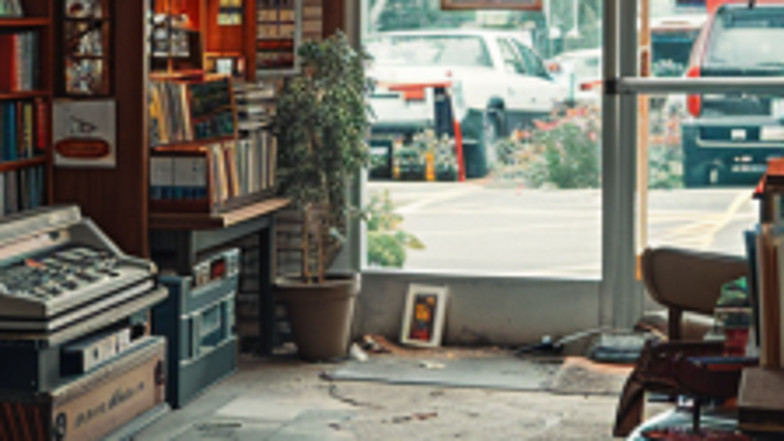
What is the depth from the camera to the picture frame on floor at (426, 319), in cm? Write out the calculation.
Opposite edges: (428, 285), (420, 346)
Actual size across the line of sight ≈ 32.2 cm
Size in the image = sqrt((428 - 420)^2 + (346 - 285)^2) = 62 px
Focal length ≈ 1500 px
Distance = focal length * actual size / size in the image = 1500 * 32.2 / 62 = 779.0 cm
